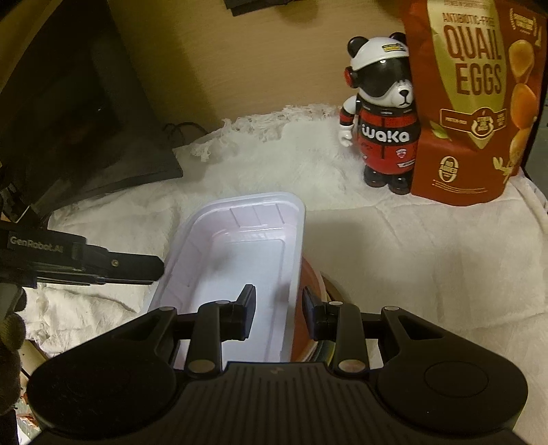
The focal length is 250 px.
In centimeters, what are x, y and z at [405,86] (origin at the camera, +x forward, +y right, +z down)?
(22.9, 14.5, -16.1)

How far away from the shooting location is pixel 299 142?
421 millimetres

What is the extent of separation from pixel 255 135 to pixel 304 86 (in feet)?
0.41

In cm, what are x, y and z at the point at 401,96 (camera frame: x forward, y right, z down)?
(23.6, 14.1, -15.1)

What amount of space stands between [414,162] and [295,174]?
19.8cm

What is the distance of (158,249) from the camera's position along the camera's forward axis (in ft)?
1.31

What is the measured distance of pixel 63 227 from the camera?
549 mm

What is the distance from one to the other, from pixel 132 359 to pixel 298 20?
0.43 m

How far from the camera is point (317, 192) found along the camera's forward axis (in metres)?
0.41

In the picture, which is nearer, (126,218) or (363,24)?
(363,24)

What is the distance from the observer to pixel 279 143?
43.0 cm

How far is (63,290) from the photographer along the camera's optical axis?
43.7 cm

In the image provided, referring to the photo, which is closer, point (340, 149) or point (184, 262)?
point (184, 262)

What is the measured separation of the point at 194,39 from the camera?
332 millimetres

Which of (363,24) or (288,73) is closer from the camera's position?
(363,24)

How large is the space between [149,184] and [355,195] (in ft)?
1.25

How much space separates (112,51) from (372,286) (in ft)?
1.64

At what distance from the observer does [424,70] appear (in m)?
0.20

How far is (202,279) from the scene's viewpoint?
22.2cm

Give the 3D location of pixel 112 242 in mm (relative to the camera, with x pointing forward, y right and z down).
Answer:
(439, -333, 27)

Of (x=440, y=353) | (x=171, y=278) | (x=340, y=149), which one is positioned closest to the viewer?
(x=440, y=353)

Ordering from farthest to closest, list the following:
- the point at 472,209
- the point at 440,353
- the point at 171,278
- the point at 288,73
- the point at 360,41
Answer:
the point at 288,73
the point at 472,209
the point at 360,41
the point at 171,278
the point at 440,353

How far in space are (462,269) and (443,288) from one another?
0.04m
